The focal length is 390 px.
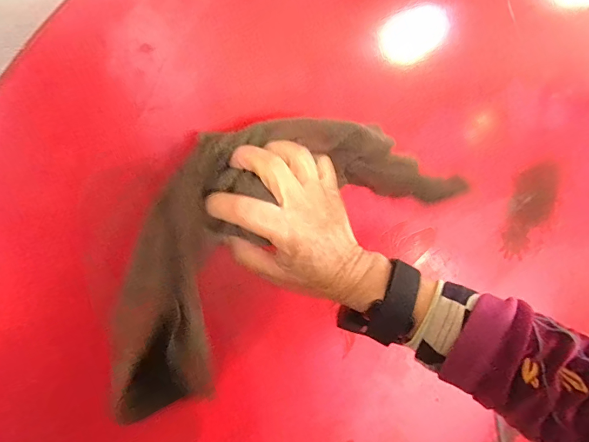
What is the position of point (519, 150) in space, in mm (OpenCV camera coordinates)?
(709, -223, 1216)

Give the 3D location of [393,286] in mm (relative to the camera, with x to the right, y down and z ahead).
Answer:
(75, 50, 294)

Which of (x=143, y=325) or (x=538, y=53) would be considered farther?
(x=538, y=53)

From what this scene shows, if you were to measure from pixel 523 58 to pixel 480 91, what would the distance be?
18.1 centimetres

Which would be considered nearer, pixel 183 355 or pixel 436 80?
pixel 183 355

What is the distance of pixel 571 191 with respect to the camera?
3.474 ft

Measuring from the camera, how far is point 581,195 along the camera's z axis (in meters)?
1.052

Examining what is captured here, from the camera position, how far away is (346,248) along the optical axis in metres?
0.300

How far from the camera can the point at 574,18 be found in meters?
0.844

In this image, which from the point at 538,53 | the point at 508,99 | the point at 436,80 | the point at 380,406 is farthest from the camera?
the point at 436,80

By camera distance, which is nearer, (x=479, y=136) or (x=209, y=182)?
(x=209, y=182)

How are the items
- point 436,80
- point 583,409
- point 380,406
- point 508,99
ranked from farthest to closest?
1. point 436,80
2. point 508,99
3. point 380,406
4. point 583,409

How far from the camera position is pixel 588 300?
1.070 metres

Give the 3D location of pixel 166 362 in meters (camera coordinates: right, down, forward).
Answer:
(-0.087, 0.097, 0.264)

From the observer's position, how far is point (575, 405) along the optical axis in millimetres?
248

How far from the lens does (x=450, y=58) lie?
120.3 cm

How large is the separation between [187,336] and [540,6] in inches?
42.95

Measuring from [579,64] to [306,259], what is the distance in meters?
0.988

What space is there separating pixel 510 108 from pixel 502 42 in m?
0.210

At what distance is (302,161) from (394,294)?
4.77 inches

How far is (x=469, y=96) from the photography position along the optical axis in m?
1.245

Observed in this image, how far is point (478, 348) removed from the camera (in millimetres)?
279

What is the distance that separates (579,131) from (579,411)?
3.370 ft
